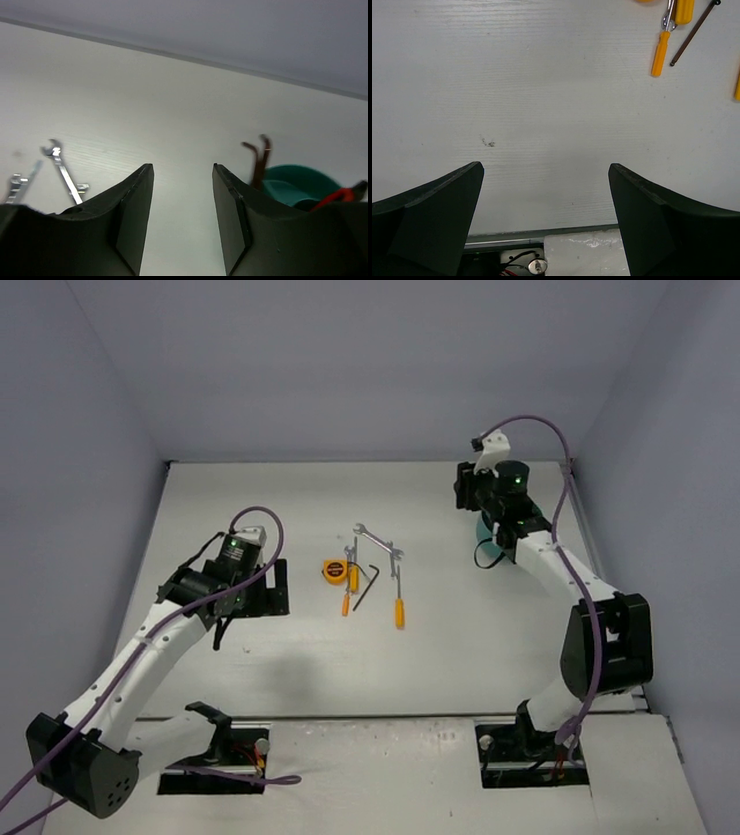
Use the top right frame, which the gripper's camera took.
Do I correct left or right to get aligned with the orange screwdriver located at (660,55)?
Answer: I'd say right.
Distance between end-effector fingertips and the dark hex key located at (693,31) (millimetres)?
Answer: About 257 mm from the dark hex key located at (693,31).
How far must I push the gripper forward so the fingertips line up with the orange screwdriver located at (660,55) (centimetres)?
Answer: The orange screwdriver located at (660,55) is 16.7 cm ahead.
